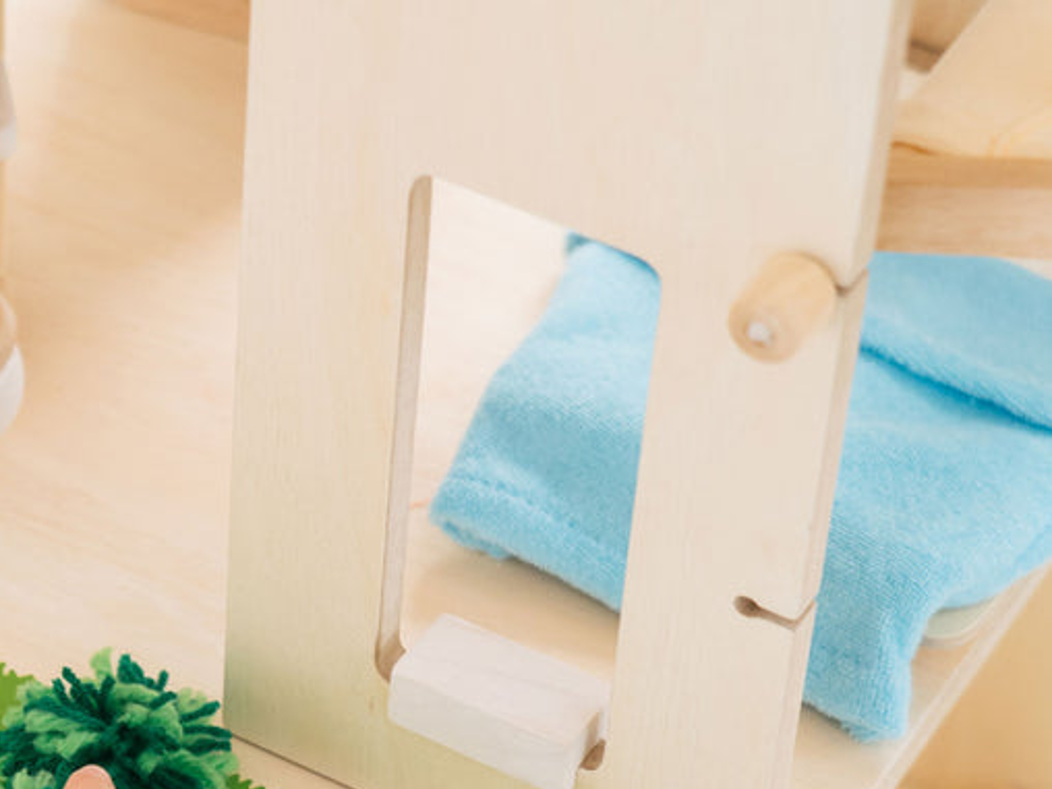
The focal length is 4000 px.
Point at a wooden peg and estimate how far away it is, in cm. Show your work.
Pixel: (783, 307)
Endpoints: (742, 346), (823, 266)
Size in pixels = √((823 − 742)² + (346 − 266)²) = 114 px
Physical size ≈ 2.2 cm
Depth = focal length × physical size / size in pixels = 4000 × 2.2 / 114 = 77.2 cm
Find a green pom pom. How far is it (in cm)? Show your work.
Pixel: (125, 742)
Endpoints: (11, 707), (230, 775)
Size in pixels = √((230 − 11)² + (775 − 707)²) = 229 px
Physical size ≈ 5.2 cm
Depth = focal length × physical size / size in pixels = 4000 × 5.2 / 229 = 90.8 cm
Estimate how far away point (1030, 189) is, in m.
0.81
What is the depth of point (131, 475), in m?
1.02
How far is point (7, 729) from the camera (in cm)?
90.9
